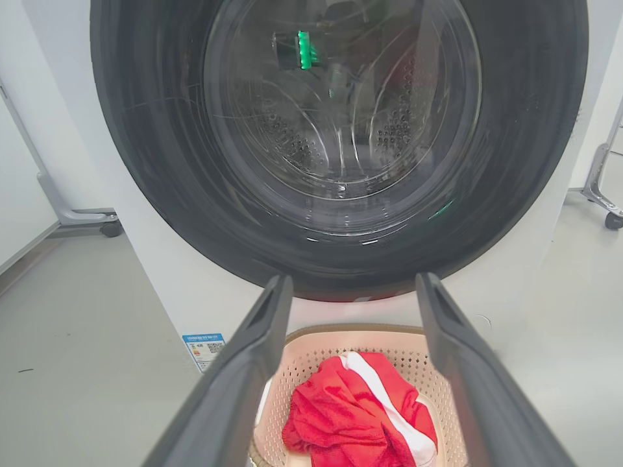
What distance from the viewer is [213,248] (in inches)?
16.25

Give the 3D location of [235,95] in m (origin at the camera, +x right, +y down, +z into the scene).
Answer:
(-0.087, -0.159, 0.376)

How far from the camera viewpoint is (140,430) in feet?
1.844

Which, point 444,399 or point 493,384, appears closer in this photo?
point 493,384

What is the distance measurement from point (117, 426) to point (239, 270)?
0.397 metres

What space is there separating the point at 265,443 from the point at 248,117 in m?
0.412

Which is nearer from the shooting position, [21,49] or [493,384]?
[493,384]

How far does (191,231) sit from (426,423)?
0.404 m

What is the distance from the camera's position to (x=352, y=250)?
410mm

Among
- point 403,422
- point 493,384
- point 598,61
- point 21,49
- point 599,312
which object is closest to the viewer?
point 493,384

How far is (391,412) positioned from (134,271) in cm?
83.4

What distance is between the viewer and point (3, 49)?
89.8cm

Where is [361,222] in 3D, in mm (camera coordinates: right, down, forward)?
(69, -13, 436)

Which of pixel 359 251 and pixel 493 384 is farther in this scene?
pixel 359 251

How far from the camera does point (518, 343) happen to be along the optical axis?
1.957ft

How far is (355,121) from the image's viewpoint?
40.0cm

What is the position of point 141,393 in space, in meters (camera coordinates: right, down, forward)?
(-0.315, 0.299, 0.625)

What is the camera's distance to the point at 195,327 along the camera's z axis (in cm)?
53.9

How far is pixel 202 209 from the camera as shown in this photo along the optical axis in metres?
0.391

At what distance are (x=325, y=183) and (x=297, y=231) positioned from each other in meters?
0.080

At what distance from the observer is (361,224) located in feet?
1.425

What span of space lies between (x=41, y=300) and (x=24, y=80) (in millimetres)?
623

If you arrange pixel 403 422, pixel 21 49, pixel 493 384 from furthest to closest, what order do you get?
pixel 21 49 → pixel 403 422 → pixel 493 384
